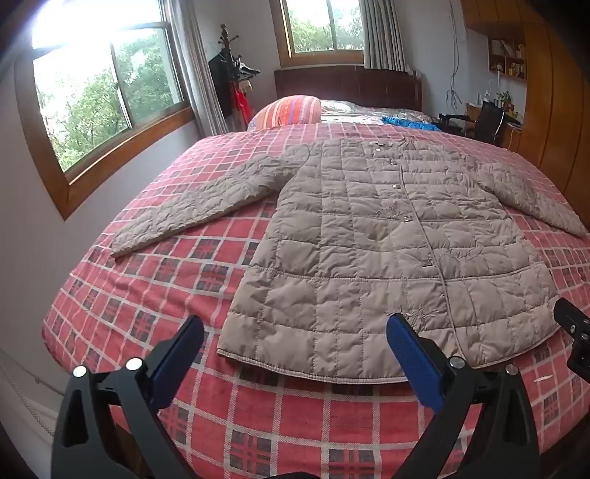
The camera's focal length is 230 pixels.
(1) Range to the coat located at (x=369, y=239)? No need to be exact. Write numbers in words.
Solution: twelve inches
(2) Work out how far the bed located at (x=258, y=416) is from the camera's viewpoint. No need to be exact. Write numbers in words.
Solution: seven inches
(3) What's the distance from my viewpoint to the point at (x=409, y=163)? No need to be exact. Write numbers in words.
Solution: eighteen inches
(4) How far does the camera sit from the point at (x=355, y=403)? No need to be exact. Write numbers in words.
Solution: seven inches
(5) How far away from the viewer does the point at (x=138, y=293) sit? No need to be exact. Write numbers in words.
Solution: eleven inches
